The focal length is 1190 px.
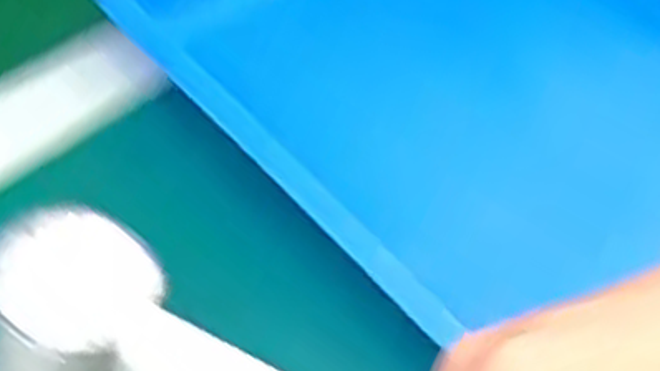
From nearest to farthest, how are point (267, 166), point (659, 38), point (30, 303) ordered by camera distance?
point (30, 303) < point (267, 166) < point (659, 38)

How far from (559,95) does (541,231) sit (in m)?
0.074

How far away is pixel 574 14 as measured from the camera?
0.621 meters

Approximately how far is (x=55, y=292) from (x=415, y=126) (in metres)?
0.298

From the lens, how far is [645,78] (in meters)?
0.603

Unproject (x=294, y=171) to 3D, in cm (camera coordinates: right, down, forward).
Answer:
(-1.4, -0.6, 47.6)

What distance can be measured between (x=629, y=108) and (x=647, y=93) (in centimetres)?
1.2

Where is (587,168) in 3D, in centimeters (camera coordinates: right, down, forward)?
(13.7, -0.9, 63.0)

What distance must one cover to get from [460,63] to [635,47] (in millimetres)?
96

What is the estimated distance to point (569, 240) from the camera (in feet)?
2.096

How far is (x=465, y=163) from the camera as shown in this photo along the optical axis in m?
0.655

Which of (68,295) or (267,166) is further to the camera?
(267,166)

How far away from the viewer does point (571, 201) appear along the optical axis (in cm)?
63.9

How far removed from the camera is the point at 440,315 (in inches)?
17.12

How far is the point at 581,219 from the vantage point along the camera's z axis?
636 mm

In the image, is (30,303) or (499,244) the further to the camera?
(499,244)

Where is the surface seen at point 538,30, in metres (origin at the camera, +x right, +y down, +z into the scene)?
(0.110, -0.082, 0.633)

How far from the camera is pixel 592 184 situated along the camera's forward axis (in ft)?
2.066

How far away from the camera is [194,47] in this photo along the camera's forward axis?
66.2cm

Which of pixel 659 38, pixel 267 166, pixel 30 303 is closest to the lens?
pixel 30 303

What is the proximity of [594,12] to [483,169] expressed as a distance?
10.3cm

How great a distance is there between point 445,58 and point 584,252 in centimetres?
12.9

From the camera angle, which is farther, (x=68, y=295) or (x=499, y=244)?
(x=499, y=244)
